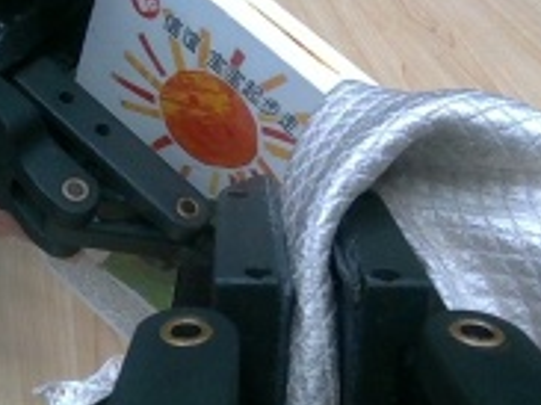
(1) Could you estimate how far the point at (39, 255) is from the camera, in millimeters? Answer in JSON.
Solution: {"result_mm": 278}
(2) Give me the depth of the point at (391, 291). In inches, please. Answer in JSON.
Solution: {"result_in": 3.0}
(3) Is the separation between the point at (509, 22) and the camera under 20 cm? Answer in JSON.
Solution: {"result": false}
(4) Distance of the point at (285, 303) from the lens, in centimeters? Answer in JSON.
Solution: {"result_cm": 7.8}
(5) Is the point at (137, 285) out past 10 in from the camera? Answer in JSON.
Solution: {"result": false}
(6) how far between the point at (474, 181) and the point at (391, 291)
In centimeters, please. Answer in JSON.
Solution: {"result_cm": 2.9}
